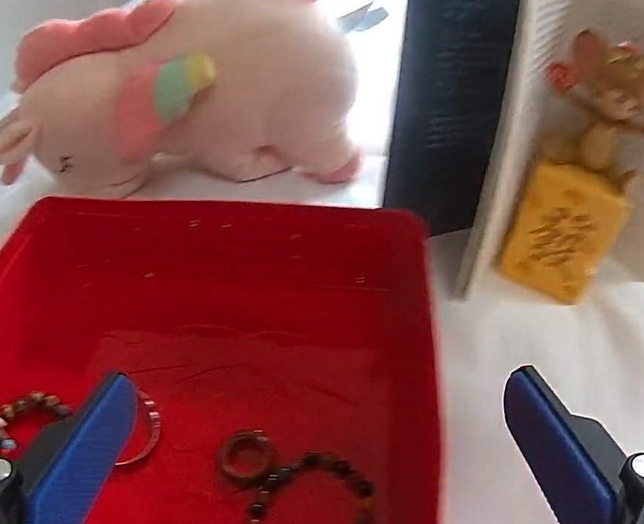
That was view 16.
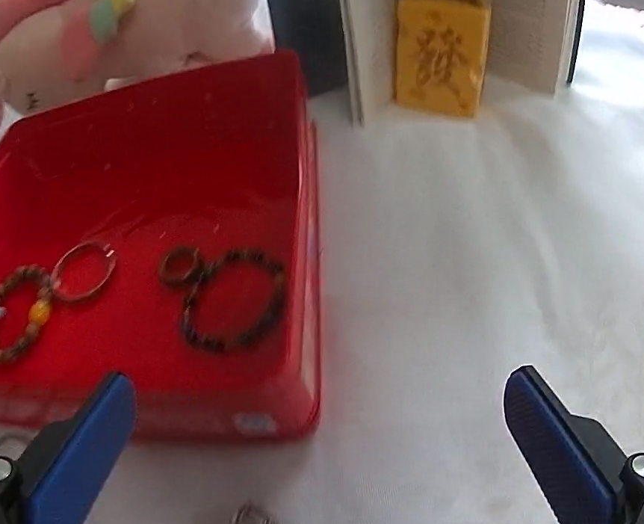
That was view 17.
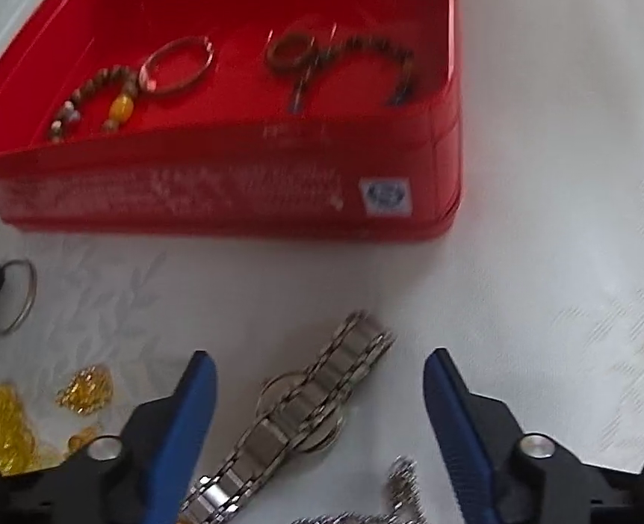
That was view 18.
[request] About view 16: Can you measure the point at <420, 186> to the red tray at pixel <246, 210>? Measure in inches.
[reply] 4.4in
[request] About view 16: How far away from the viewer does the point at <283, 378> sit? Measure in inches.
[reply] 9.9in
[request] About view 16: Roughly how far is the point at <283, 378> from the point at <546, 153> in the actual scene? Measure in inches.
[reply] 8.0in
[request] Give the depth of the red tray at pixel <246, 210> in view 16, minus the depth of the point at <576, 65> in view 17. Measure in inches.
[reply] -3.7in
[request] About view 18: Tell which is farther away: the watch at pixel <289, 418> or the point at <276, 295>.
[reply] the point at <276, 295>
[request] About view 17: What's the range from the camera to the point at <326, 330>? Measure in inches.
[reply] 9.0in
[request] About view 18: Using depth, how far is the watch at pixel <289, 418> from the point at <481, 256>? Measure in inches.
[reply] 3.4in
